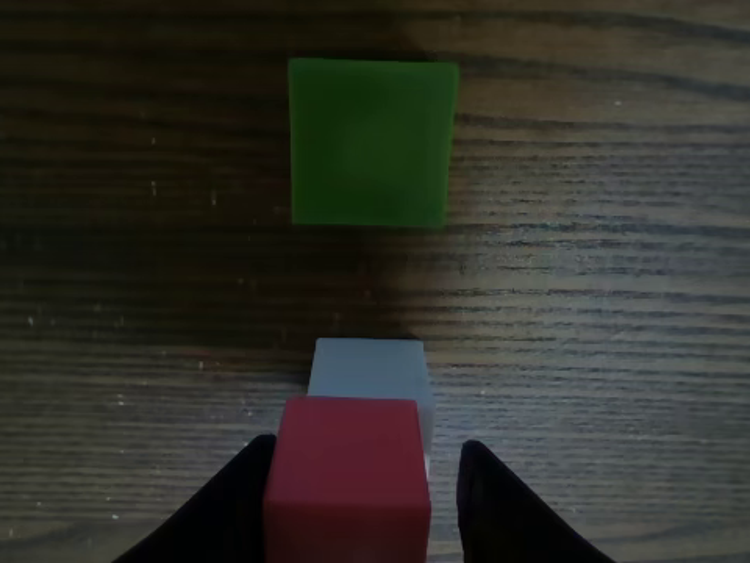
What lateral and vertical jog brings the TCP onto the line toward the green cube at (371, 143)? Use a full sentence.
Centering the claw on the green cube at (371, 143) means moving it 0.0 centimetres right and 5.8 centimetres up.

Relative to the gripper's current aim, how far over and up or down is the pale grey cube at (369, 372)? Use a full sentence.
Centering the claw on the pale grey cube at (369, 372) means moving it 0.0 centimetres right and 0.8 centimetres up.

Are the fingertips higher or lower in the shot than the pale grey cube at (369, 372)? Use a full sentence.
In the shot, the fingertips appear lower than the pale grey cube at (369, 372).

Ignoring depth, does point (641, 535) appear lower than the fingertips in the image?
Yes.

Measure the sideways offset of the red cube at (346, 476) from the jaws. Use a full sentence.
To line the gripper up with the red cube at (346, 476), it needs to move 0.2 centimetres left.

